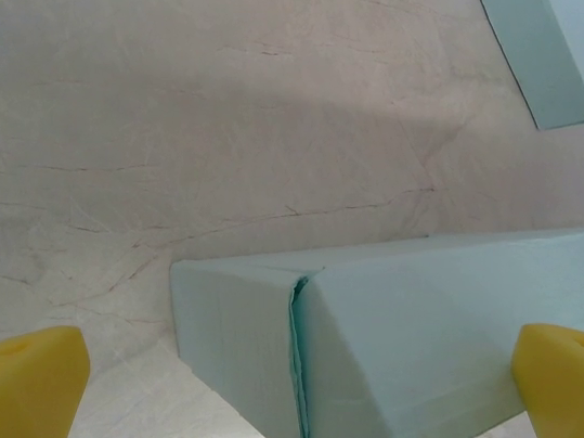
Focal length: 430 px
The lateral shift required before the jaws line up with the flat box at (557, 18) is 17 centimetres right.
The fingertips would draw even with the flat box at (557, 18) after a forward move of 23 centimetres.
